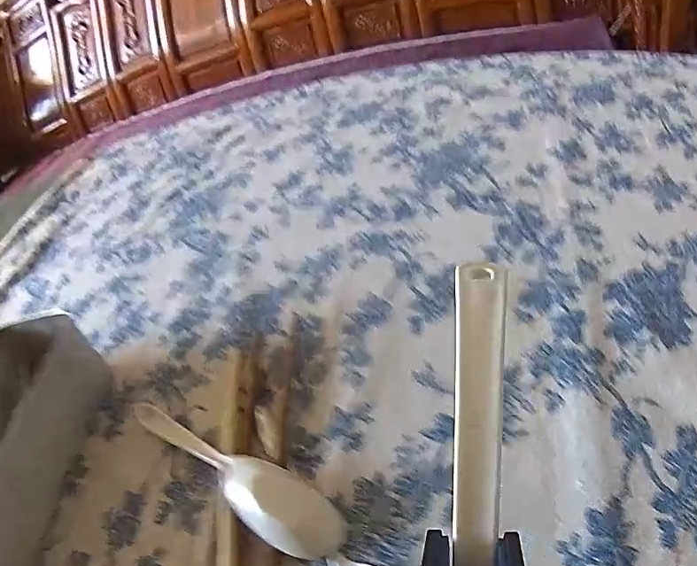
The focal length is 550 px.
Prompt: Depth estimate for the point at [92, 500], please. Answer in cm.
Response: 26.8

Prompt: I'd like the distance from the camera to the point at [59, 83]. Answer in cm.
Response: 158.9

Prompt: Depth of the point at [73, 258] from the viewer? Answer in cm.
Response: 53.2

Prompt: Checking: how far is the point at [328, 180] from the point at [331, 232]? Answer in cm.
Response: 8.4

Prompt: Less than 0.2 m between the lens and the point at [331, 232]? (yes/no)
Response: no

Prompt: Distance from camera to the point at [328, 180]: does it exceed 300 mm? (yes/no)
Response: yes

